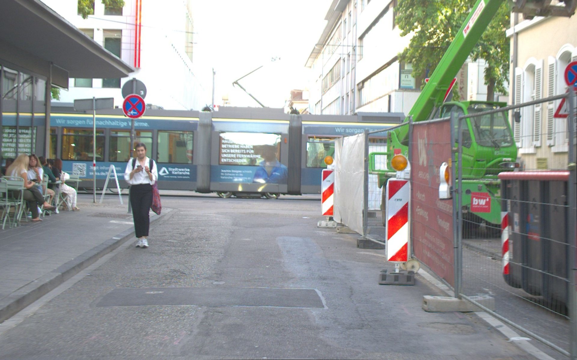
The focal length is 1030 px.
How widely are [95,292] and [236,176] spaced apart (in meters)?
27.6

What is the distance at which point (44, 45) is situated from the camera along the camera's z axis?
21.0 m

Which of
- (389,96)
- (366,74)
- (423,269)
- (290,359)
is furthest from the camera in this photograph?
(366,74)

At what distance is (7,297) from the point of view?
10.2 m

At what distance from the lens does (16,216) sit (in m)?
18.2

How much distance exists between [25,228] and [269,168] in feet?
70.3

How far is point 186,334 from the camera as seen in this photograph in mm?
8710

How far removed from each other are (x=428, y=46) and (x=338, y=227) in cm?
2354

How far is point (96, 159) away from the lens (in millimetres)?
38835

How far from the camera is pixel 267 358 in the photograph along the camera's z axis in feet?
25.1

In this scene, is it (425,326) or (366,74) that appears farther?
(366,74)

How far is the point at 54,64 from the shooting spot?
23738 millimetres

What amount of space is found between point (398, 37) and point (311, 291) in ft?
140

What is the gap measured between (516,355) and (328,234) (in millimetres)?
11858

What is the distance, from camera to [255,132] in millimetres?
38966

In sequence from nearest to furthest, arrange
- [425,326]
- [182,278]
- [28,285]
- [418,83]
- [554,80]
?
[425,326], [28,285], [182,278], [554,80], [418,83]

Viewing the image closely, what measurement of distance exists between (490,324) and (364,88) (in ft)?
199

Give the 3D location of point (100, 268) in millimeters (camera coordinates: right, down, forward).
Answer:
(-2502, 1235, 13879)

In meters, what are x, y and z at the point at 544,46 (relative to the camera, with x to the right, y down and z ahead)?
(6.24, -3.12, 24.88)

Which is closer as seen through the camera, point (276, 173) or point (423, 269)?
point (423, 269)

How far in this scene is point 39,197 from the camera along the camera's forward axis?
19.8 meters

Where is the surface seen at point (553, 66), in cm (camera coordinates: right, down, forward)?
(619, -253, 2391)

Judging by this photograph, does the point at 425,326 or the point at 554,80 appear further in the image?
the point at 554,80
